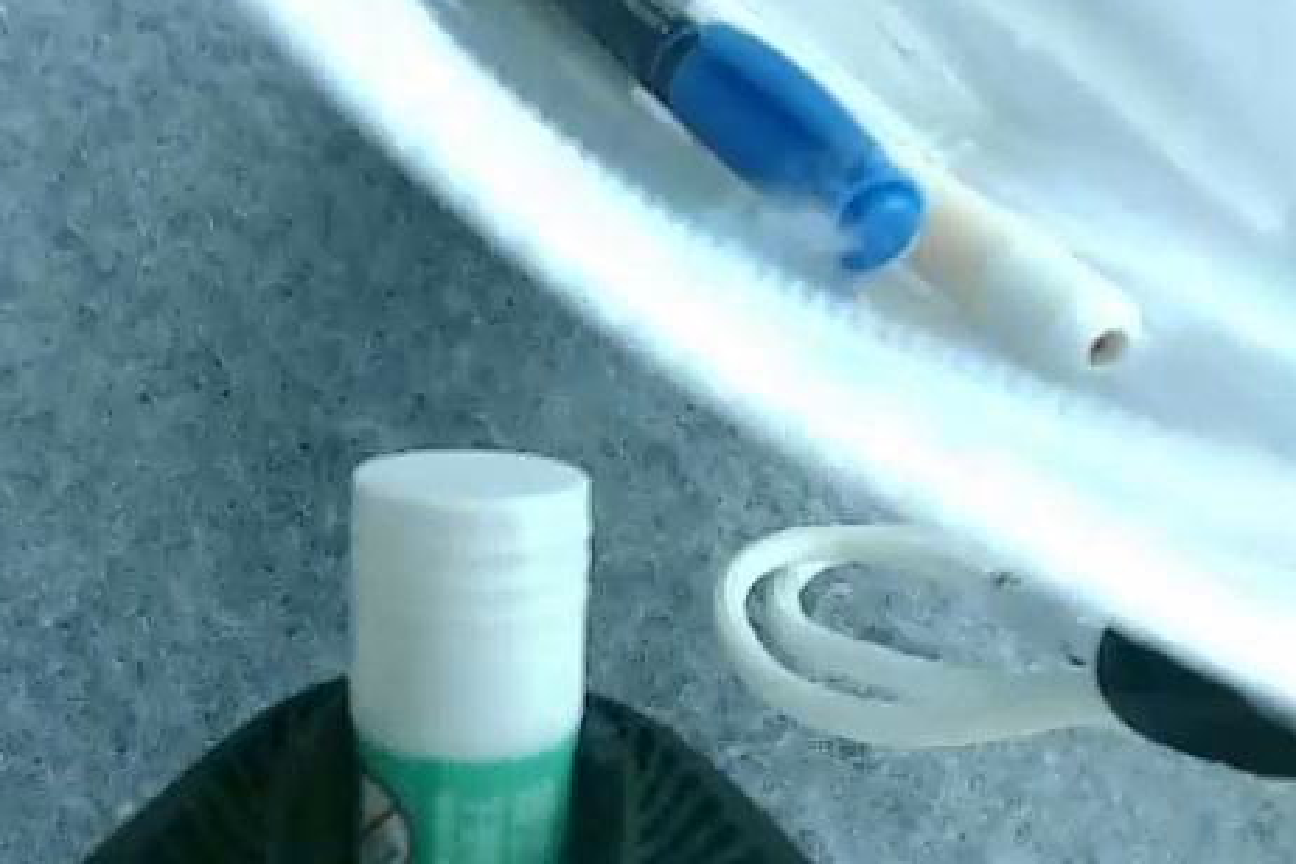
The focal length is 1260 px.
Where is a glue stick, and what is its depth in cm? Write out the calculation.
Position in the image: (467, 540)
Edge pixels: (360, 803), (568, 803)
Span in pixels = 568 - 360 = 208 px
True span ≈ 1.8 cm
Depth = focal length * true span / span in pixels = 1260 * 1.8 / 208 = 10.9 cm
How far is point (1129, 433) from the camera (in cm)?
25.4
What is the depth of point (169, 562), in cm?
22.7
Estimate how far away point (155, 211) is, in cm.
23.8
